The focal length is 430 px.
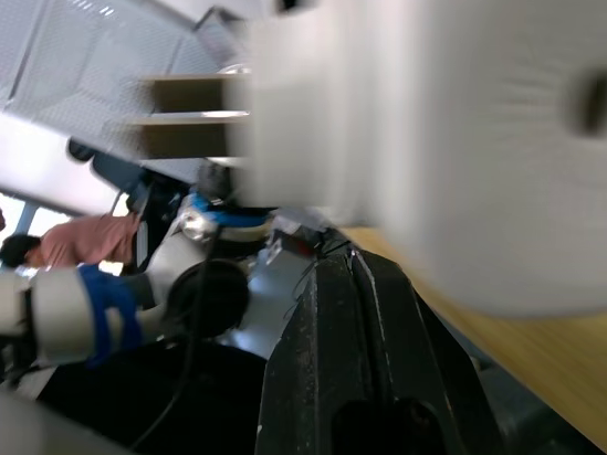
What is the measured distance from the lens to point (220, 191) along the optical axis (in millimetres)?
289

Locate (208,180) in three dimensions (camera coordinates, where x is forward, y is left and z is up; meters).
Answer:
(0.289, 0.063, 0.031)

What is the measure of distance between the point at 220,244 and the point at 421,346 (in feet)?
0.844

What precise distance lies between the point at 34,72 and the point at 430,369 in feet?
4.877

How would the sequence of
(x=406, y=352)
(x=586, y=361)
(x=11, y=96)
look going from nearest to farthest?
1. (x=406, y=352)
2. (x=586, y=361)
3. (x=11, y=96)

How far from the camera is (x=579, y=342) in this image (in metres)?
0.267

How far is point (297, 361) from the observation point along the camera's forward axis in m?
0.064

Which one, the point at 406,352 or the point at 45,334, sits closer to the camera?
the point at 406,352

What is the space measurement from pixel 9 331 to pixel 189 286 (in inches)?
4.27

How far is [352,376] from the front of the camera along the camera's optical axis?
60mm

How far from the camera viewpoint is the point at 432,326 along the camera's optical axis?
0.068 metres

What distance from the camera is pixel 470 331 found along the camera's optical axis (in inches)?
13.28

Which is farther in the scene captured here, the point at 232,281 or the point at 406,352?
the point at 232,281

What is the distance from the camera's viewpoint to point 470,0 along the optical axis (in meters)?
0.060

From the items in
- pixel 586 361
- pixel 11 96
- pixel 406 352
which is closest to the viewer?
pixel 406 352

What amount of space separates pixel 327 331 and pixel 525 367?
283mm

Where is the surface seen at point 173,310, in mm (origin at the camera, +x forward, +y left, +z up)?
(311, 93, -60)

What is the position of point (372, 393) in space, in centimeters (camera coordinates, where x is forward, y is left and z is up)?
(6.1, -1.0, -2.4)

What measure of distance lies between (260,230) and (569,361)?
0.733ft

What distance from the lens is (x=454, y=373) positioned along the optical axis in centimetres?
6.2

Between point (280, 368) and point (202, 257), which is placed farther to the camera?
point (202, 257)

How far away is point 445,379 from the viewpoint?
61 mm

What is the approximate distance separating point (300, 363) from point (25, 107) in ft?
4.907
